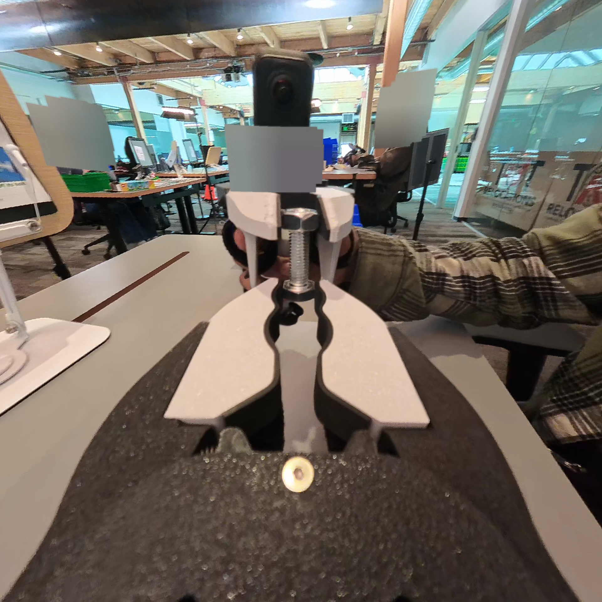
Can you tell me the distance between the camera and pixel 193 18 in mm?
3353

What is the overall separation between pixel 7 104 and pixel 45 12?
6000mm

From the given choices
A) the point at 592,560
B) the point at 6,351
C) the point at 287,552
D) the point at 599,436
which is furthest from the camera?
the point at 6,351

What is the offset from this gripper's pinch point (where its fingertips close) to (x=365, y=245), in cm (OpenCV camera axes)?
(6.9, -4.9, 12.2)

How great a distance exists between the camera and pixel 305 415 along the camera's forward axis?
0.816 ft

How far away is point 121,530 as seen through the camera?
4.2 cm

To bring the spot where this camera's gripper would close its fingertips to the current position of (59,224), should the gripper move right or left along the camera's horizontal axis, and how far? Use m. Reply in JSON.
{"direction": "left", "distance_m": 0.317}

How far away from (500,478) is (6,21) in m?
6.979

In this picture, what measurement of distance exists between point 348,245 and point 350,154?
80.25 inches

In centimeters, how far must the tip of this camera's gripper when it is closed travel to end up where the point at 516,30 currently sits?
451.3

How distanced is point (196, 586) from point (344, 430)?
4.4 centimetres

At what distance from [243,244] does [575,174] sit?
3404 millimetres

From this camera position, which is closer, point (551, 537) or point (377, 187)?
point (551, 537)

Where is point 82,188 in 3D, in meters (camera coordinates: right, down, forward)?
(-1.771, -0.910, 2.045)

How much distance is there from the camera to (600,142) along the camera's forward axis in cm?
209.4

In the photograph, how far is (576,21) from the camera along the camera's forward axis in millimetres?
2348

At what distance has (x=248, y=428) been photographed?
0.227 ft

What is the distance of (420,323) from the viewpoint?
0.378 metres

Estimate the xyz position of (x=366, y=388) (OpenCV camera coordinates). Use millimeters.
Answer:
(19, 25, 71)

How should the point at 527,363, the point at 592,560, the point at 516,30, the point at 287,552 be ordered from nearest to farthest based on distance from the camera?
the point at 287,552 < the point at 592,560 < the point at 527,363 < the point at 516,30

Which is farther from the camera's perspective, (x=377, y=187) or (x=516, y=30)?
(x=516, y=30)

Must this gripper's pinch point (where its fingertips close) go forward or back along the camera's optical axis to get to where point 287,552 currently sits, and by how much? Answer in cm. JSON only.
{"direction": "back", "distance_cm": 10.4}

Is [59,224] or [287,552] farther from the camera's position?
[59,224]

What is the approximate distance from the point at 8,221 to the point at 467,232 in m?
4.117

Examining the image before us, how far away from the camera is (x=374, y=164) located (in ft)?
5.795

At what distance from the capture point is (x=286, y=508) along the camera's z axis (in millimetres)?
45

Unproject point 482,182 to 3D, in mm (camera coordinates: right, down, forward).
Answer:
(2541, -1663, 3539)
